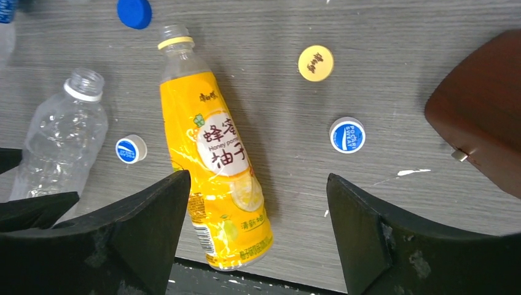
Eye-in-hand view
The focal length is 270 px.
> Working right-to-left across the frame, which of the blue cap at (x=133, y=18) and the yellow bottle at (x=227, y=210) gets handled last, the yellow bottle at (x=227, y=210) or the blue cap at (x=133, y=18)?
the blue cap
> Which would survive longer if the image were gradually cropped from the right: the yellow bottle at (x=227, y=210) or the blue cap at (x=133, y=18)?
the blue cap
